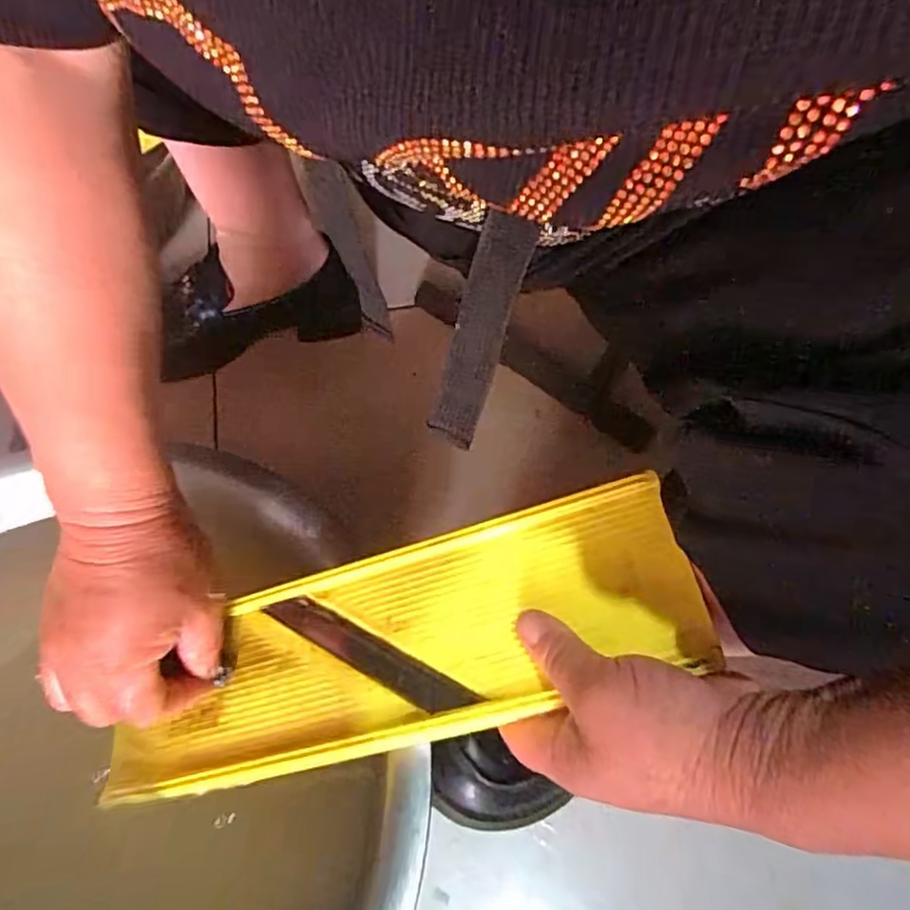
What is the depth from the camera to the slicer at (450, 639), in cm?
33.0
